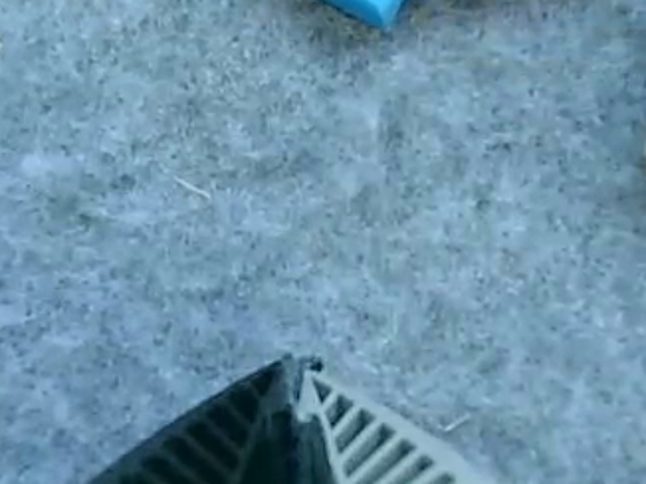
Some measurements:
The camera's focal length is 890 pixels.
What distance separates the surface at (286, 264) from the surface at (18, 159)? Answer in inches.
1.8 in
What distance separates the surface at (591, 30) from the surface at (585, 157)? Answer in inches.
0.7 in
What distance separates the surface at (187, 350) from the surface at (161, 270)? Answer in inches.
0.5 in
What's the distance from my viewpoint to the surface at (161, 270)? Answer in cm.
13.7 cm
